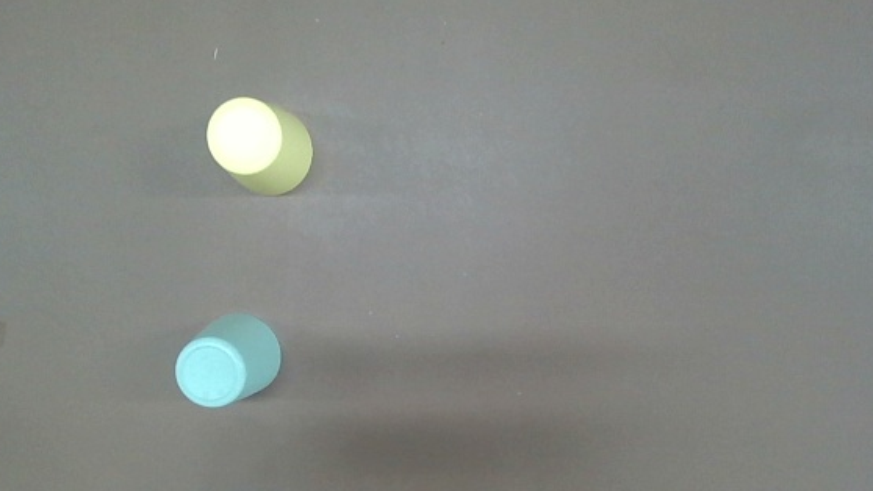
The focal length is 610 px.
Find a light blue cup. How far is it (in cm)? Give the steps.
Location: (230, 361)
Endpoints: (210, 326), (245, 396)
Span in pixels = sqrt((245 - 210)^2 + (396 - 326)^2) = 78 px
Physical span ≈ 6.4 cm
Distance = focal length * physical span / span in pixels = 610 * 6.4 / 78 = 50.1 cm
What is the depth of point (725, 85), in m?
0.519
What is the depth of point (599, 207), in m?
0.533
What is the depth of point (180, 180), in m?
0.537
